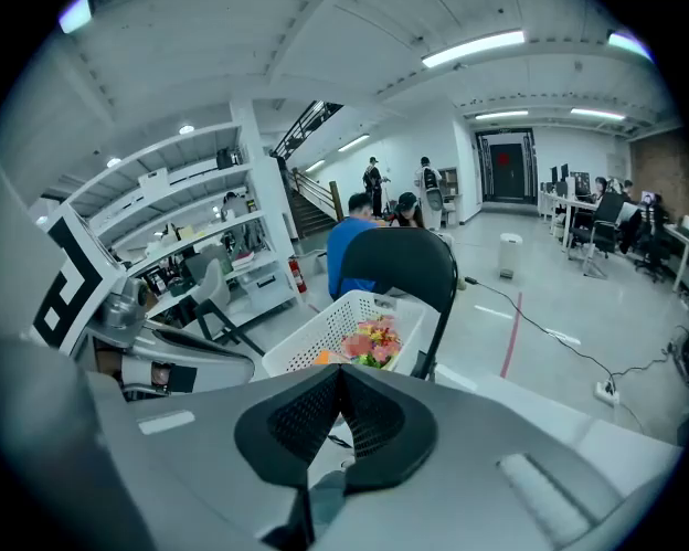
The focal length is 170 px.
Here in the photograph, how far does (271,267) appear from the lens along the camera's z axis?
1581 mm

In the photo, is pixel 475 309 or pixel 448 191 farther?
pixel 448 191

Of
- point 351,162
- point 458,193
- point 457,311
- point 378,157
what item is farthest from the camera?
point 351,162

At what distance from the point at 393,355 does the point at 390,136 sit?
503.1 centimetres

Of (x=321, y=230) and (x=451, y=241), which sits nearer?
(x=451, y=241)

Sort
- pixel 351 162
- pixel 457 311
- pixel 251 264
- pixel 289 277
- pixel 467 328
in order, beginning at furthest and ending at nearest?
1. pixel 351 162
2. pixel 289 277
3. pixel 251 264
4. pixel 457 311
5. pixel 467 328

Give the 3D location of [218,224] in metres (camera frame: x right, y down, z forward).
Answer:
(-1.001, -0.413, 1.110)

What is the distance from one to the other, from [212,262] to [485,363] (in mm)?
1872

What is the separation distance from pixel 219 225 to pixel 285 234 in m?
0.803

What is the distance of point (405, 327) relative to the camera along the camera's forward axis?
44.2 cm

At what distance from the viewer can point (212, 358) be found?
0.098m

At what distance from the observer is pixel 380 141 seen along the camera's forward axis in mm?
3794

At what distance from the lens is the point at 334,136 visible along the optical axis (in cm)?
392.2

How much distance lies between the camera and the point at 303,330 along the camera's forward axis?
0.419m

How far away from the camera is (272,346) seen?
1250mm

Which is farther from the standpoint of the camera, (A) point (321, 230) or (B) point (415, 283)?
(A) point (321, 230)

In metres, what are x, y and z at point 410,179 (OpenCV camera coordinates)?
(1.642, -2.408, 3.718)

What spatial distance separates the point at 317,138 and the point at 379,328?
17.559ft

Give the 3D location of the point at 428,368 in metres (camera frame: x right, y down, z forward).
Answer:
(0.220, 0.239, 0.371)

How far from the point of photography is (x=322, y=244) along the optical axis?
3442mm

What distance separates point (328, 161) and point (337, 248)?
5847 mm

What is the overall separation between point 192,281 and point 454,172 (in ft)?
15.149

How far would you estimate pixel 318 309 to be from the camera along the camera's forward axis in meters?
1.603
